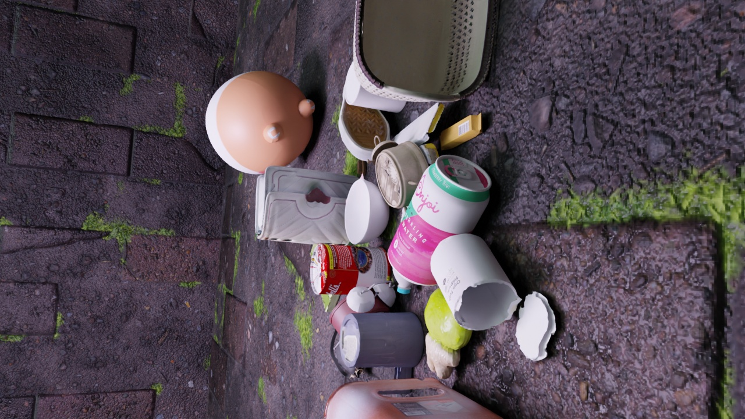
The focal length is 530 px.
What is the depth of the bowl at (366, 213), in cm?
94.9
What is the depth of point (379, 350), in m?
0.76
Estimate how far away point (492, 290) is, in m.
0.56
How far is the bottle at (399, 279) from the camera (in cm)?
80.5
